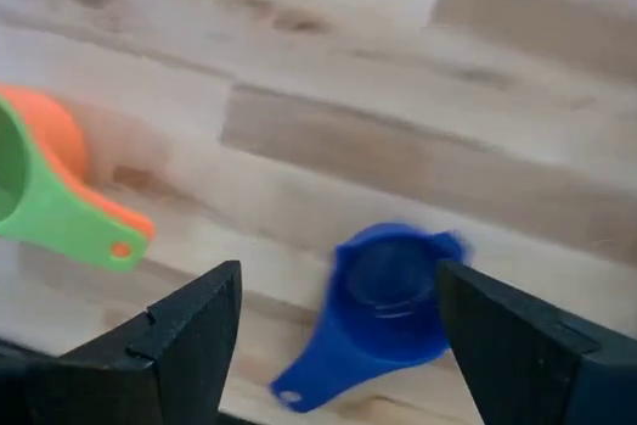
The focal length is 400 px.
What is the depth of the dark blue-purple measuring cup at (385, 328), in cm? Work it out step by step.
Real size ≈ 6.7 cm
Opposite edges: (325, 299), (440, 355)
Size in the image = √((440 - 325)² + (355 - 299)²) = 128 px
Distance from the camera = focal length × real size / size in the image = 400 × 6.7 / 128 = 20.9 cm
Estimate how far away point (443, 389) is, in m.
0.26
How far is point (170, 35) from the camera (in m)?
0.24
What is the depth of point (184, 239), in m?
0.26
